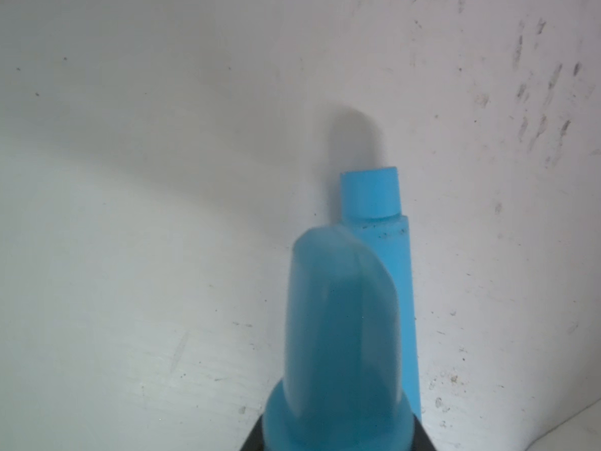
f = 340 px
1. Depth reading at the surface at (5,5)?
From the lens, the surface at (5,5) is about 13.6 cm away.
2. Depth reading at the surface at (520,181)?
From the lens, the surface at (520,181) is about 16.9 cm away.
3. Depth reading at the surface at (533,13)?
From the lens, the surface at (533,13) is about 15.7 cm away.
